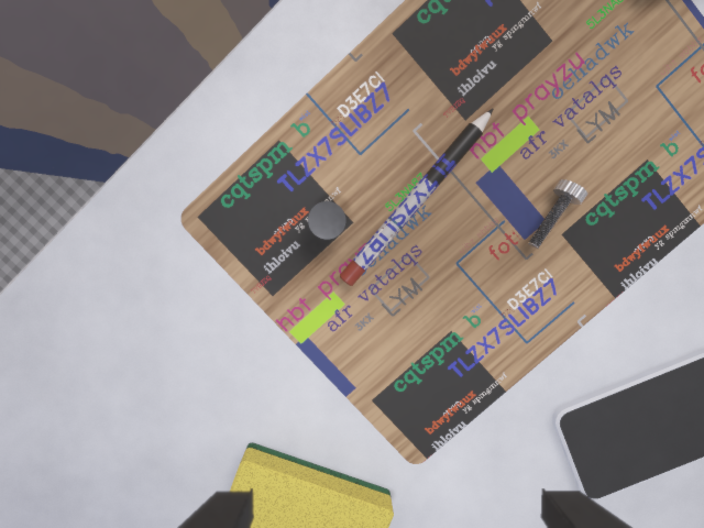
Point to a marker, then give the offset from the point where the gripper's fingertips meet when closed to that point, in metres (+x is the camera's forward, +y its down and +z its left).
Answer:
(415, 199), offset (0.168, -0.101, -0.029)

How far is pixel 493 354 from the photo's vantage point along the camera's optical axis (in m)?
0.300

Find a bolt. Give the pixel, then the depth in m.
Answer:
(564, 196), 0.276 m

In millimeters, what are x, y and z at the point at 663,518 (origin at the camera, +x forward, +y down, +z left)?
(317, 188, -231)

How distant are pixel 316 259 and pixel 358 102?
0.348 feet

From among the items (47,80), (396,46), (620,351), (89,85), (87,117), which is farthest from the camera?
(87,117)

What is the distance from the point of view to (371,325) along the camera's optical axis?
0.970ft

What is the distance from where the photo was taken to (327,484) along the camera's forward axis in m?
0.288

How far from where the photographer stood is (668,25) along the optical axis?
27.7 cm

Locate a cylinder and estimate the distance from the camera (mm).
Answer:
(327, 220), 260 mm

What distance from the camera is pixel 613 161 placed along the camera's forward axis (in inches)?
11.26

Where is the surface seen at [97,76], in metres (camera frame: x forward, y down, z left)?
(0.768, -0.336, 0.457)

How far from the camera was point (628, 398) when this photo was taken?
0.297 m

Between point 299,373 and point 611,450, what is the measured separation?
0.225 m

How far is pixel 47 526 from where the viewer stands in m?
0.309

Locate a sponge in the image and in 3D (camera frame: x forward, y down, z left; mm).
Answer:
[308, 493], at (282, 151, 29)

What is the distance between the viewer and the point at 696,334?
301 mm

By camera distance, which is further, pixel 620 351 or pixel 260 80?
pixel 620 351

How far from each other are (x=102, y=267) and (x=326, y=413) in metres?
0.182

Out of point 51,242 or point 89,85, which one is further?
point 89,85

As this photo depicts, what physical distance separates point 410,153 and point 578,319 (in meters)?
0.164
